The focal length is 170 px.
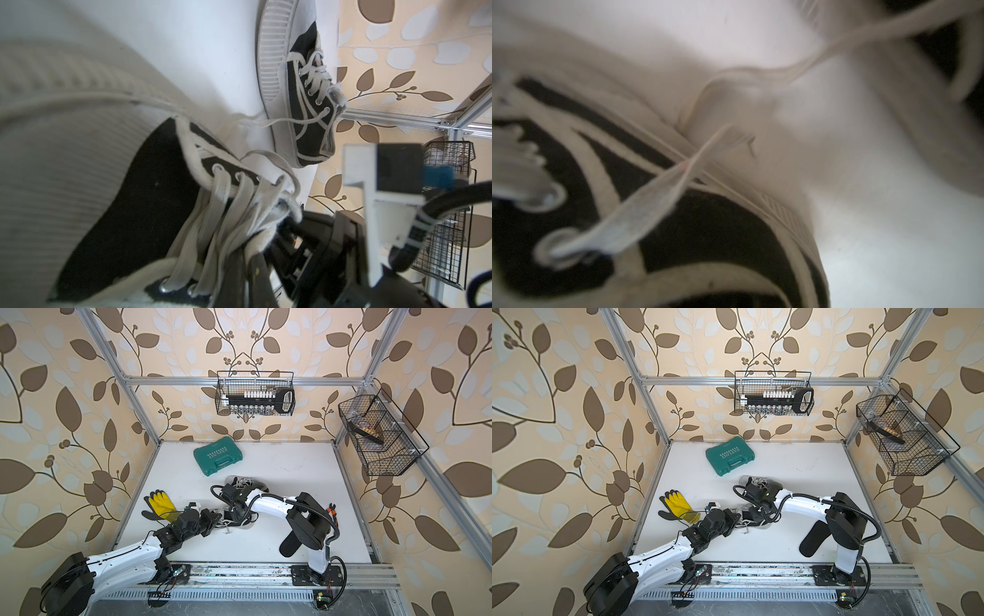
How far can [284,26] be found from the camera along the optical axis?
15.8 centimetres

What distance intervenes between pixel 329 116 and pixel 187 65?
177mm

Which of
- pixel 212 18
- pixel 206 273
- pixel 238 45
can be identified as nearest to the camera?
pixel 206 273

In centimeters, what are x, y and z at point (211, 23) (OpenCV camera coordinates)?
(-2.5, -8.6, 12.3)

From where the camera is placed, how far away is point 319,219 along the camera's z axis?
0.173 meters

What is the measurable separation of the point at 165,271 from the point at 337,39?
631 mm

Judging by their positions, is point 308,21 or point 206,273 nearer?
point 206,273

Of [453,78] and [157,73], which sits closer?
[157,73]

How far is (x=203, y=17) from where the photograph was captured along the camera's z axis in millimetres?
115

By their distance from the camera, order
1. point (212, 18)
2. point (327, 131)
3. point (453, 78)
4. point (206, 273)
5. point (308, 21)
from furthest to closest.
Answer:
point (453, 78), point (327, 131), point (308, 21), point (212, 18), point (206, 273)

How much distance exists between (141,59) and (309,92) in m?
0.179

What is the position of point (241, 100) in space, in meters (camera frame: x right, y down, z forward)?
(-0.005, -0.051, 0.179)

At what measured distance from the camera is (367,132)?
29.93 inches

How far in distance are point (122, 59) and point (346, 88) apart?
2.584 ft

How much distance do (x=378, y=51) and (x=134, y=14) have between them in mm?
674

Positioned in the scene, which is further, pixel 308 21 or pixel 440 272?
pixel 440 272

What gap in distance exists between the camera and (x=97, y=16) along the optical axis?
74mm

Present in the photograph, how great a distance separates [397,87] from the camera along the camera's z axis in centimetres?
60.4

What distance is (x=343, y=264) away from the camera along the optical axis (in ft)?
0.453

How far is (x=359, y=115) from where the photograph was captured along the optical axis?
0.770 meters

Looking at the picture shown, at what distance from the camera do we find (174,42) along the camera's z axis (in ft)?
0.340

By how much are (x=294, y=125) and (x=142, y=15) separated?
179mm

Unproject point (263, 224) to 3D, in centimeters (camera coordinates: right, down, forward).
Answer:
(0.9, 3.5, 9.2)
